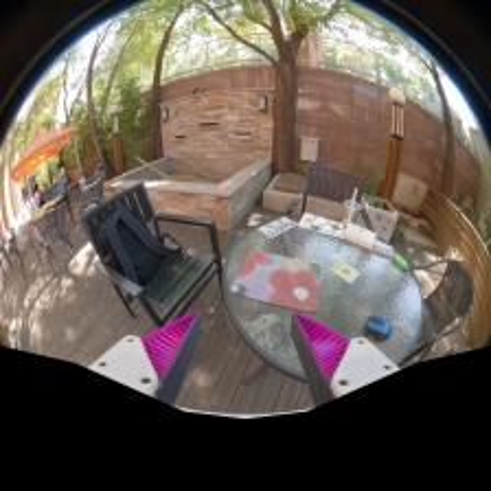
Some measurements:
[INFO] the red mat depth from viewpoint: 0.6 meters
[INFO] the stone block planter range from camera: 2.0 meters
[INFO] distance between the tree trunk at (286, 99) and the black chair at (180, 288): 3.2 meters
